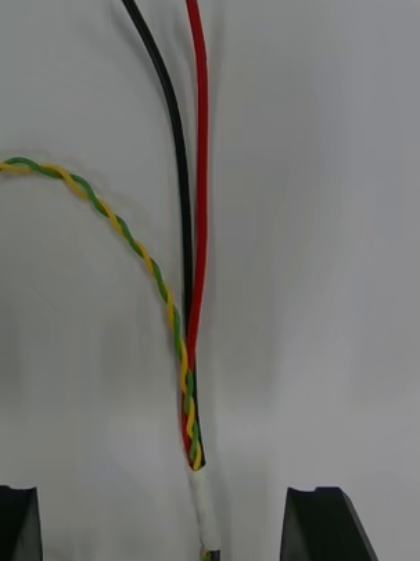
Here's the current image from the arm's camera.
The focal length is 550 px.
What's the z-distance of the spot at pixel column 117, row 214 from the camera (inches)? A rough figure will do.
About 4in.
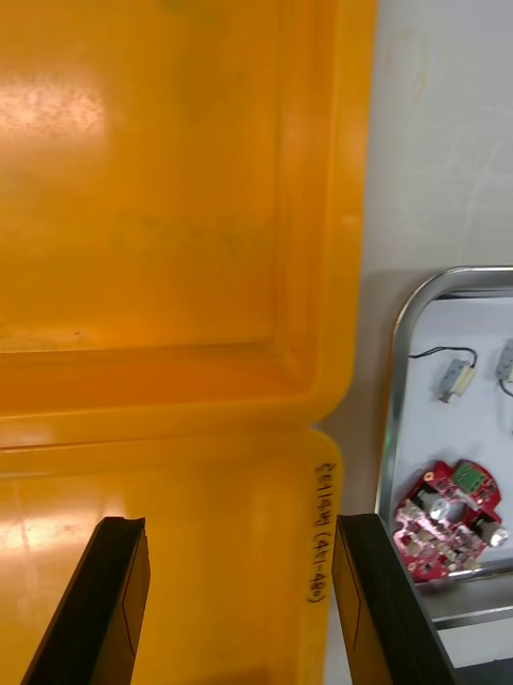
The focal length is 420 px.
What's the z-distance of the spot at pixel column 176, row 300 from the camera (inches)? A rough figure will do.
About 9in.
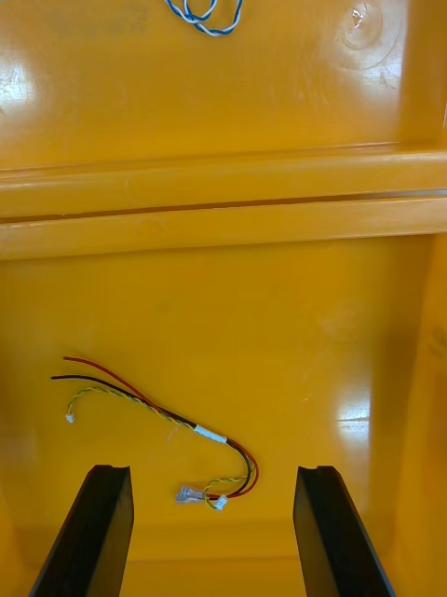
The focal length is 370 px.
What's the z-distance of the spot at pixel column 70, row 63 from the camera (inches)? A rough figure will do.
About 7in.
